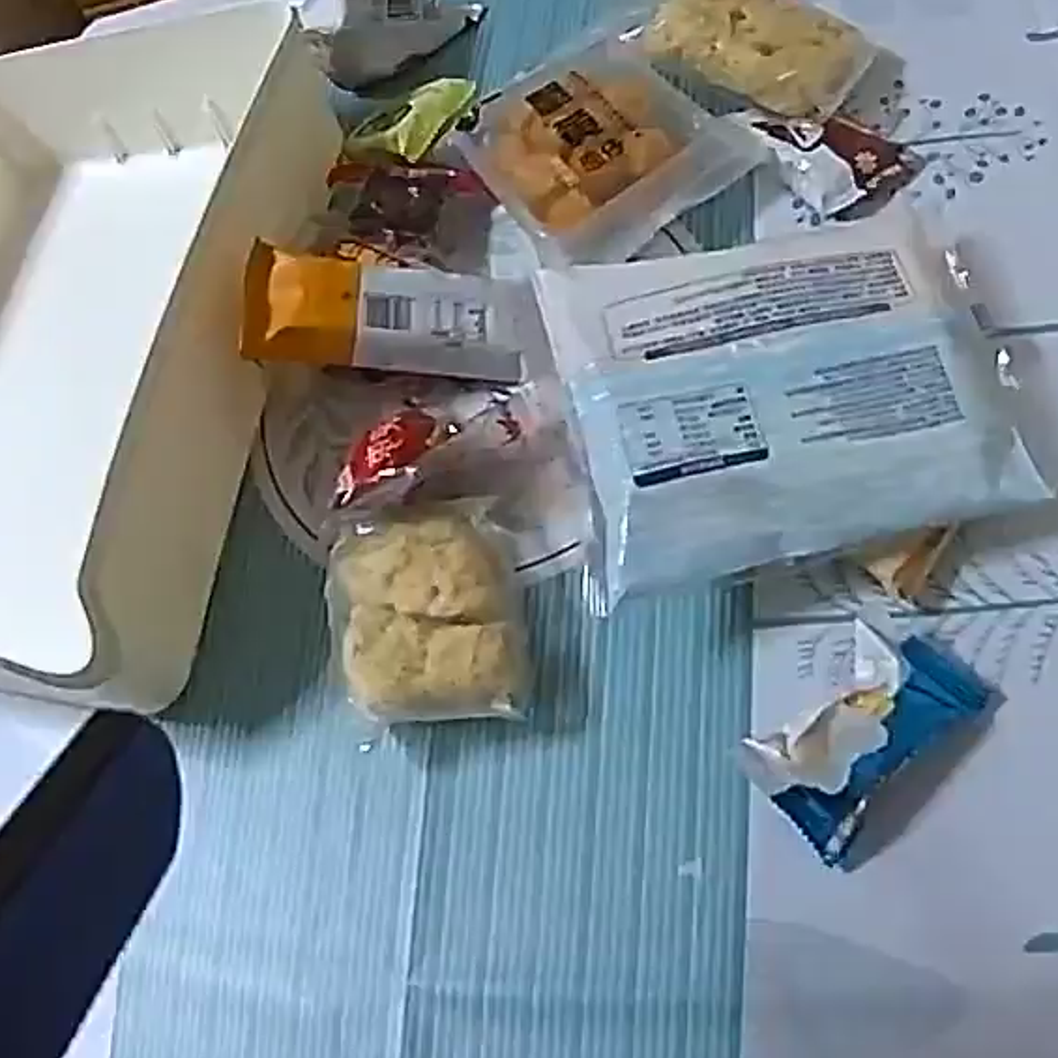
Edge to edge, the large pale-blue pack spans 6 inches.
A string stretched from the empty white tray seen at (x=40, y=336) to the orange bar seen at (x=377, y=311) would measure 9 inches.
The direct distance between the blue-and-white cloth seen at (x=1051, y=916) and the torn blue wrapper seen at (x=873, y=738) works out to 3 inches.
